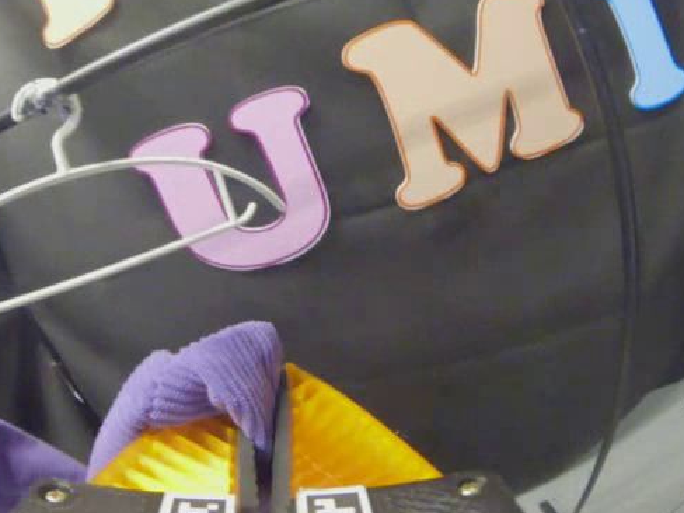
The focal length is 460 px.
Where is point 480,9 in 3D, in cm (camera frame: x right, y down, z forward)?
(23.4, -41.3, 57.6)

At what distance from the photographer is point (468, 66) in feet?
2.02

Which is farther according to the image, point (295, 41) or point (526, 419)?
point (526, 419)

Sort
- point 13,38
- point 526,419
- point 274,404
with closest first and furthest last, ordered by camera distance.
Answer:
point 274,404, point 13,38, point 526,419

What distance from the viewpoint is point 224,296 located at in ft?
2.45

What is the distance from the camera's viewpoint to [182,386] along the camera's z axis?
111 mm

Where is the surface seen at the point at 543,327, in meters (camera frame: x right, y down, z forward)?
(0.383, 0.163, 0.790)

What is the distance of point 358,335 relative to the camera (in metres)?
0.78

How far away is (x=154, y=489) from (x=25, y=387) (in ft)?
2.71

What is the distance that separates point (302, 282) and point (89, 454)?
2.031 ft

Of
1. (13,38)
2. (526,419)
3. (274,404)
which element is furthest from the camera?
(526,419)

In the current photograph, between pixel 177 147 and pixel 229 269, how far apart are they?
0.24m

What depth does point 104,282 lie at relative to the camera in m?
0.70

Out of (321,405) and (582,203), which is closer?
(321,405)

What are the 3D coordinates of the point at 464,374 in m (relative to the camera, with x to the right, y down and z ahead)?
(0.238, 0.259, 0.815)

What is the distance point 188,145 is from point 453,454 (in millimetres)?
896

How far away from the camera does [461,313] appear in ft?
2.53

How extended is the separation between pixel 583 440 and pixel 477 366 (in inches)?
20.28

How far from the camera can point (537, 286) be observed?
0.76 metres

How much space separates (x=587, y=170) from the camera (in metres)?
0.70

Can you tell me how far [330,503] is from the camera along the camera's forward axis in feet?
0.24

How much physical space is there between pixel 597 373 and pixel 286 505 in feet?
3.28

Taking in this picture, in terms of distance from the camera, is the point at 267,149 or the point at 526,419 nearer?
the point at 267,149
